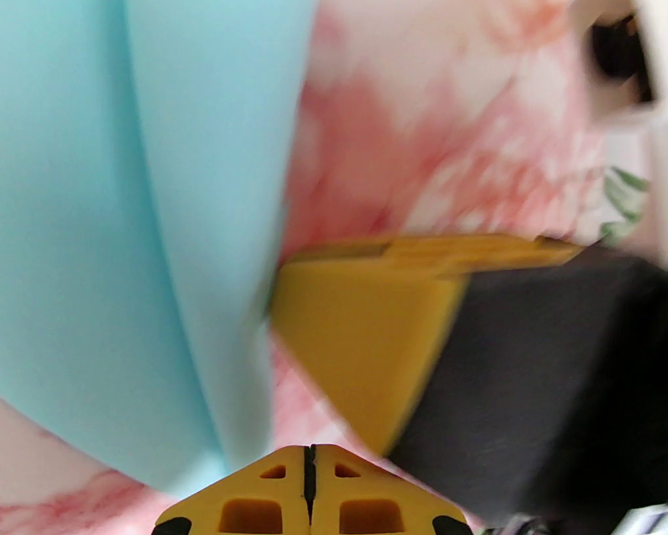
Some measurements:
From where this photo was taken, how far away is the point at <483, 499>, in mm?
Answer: 75 millimetres.
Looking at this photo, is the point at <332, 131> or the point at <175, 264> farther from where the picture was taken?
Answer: The point at <332, 131>.
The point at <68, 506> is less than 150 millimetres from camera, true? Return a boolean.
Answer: True
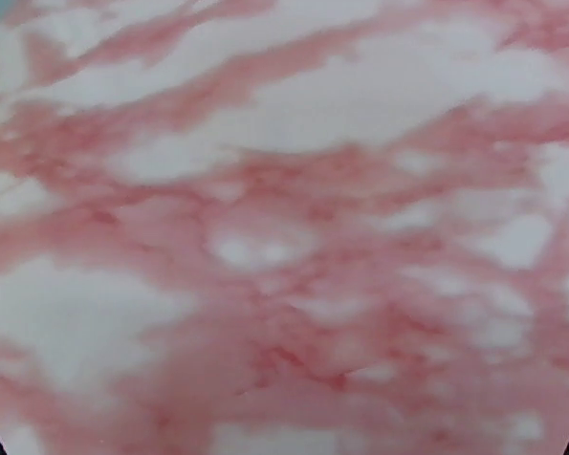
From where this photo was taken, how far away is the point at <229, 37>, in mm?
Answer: 290 millimetres.
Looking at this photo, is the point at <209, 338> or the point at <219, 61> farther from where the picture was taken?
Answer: The point at <219, 61>.
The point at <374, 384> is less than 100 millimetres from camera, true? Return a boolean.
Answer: False
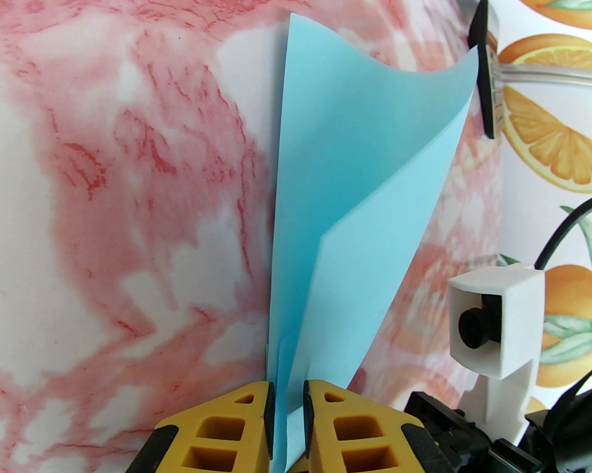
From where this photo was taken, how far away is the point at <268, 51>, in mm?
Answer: 80 millimetres.
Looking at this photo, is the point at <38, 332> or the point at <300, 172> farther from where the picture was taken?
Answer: The point at <300, 172>.
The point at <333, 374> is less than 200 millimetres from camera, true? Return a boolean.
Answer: True
